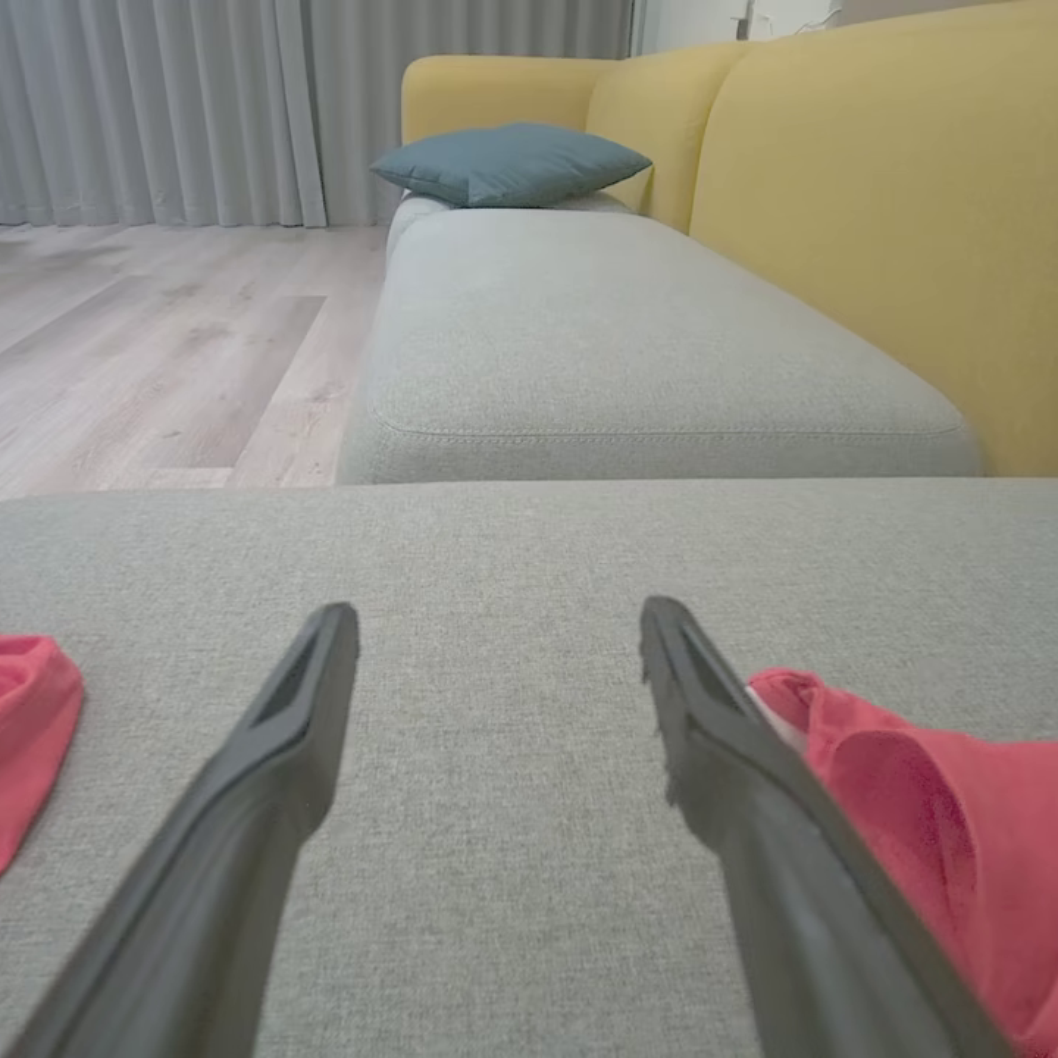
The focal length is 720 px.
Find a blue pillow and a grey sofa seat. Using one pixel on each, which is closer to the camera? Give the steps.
Blue pillow: at (512, 166), depth: about 151.0 cm
Grey sofa seat: at (1027, 607), depth: about 29.8 cm
Comparison: 29.8 < 151.0
Answer: grey sofa seat
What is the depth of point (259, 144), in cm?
323.7
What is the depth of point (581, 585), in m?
0.311
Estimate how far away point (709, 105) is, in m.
1.408
